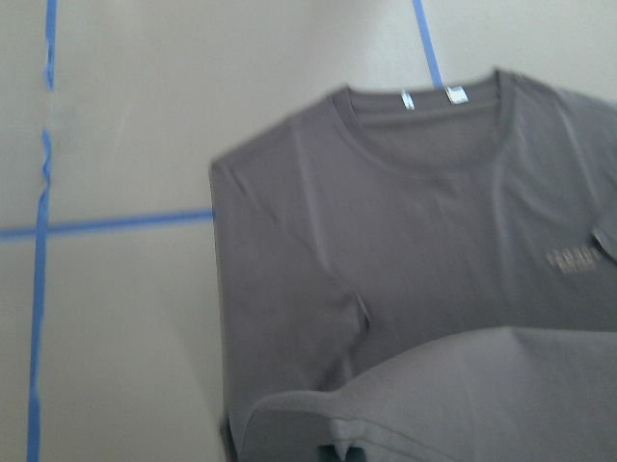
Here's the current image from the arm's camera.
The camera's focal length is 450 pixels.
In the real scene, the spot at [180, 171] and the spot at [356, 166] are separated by 17.1 cm, point to point.
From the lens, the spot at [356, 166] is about 44.6 cm away.
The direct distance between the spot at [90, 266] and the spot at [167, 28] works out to 26.4 cm.
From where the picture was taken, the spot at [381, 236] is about 42.7 cm away.
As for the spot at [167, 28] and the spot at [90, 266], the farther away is the spot at [167, 28].
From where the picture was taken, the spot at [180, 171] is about 43.3 cm away.
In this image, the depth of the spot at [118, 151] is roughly 43.4 cm.
